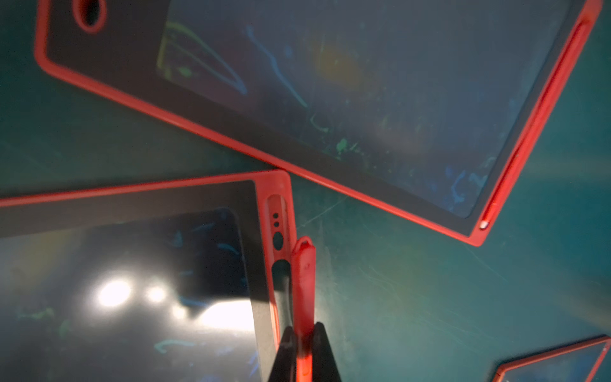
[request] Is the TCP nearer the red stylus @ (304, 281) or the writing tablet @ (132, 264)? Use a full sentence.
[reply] When the red stylus @ (304, 281) and the writing tablet @ (132, 264) are compared by distance to the fingertips, the closer is the red stylus.
